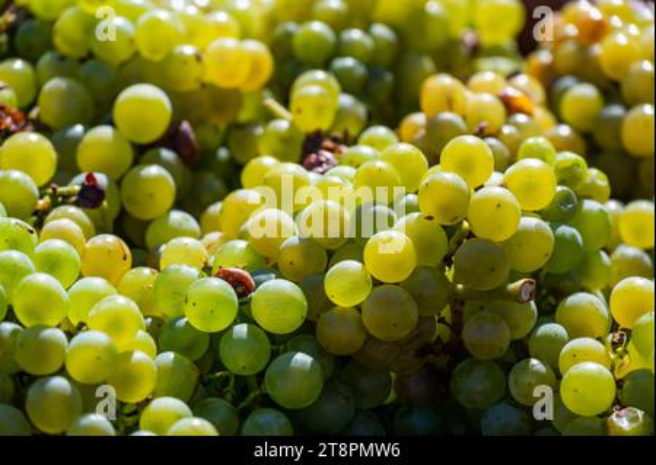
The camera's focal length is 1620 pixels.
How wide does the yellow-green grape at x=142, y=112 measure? Approx. 15 mm
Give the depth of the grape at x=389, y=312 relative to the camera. Approx. 366 mm
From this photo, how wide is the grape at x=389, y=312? Approx. 13 mm
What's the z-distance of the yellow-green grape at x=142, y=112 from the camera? Approx. 424 mm
